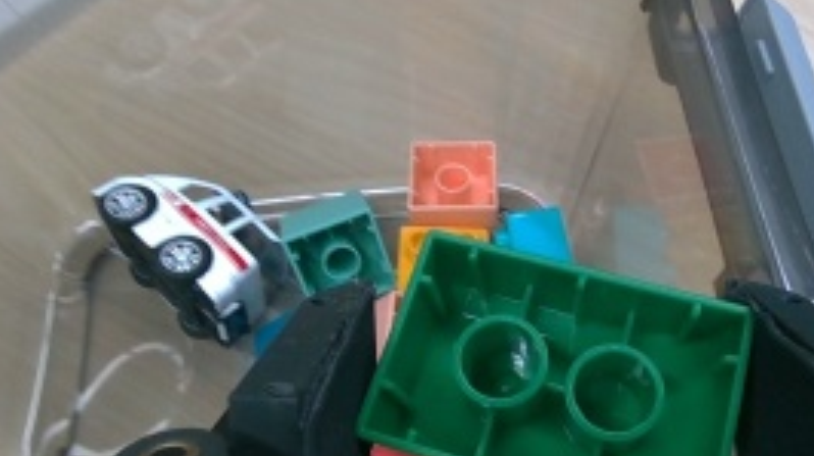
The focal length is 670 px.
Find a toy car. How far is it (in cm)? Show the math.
Pixel: (197, 246)
Edge pixels: (142, 177), (256, 322)
Size in the image = √((256 - 142)² + (322 - 177)²) = 184 px
True size ≈ 5.9 cm
Depth = focal length × true size / size in the image = 670 × 5.9 / 184 = 21.5 cm
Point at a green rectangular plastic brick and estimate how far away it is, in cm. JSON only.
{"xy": [604, 387], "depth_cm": 8.8}
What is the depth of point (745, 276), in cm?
13.0
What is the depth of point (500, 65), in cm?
29.7
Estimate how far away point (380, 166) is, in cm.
27.5
